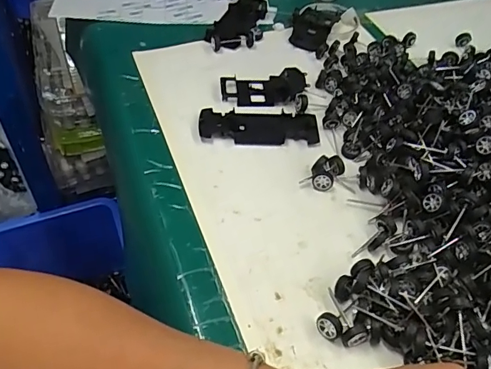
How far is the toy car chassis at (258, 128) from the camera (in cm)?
49.7
